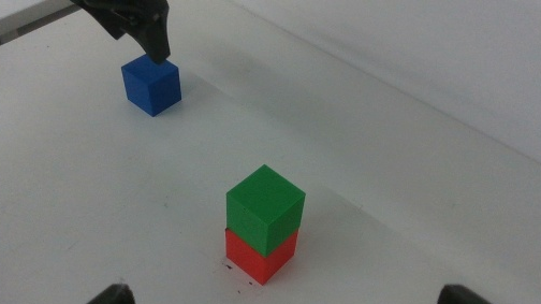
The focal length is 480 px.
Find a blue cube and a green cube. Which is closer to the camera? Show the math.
Blue cube: pixel (149, 78), depth ≈ 59.9 cm
Green cube: pixel (264, 202), depth ≈ 41.0 cm
Compare the depths: 41.0 < 59.9
Closer to the camera: green cube
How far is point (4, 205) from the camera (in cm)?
53.1
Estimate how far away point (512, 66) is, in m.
0.569
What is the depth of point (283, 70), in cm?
72.3
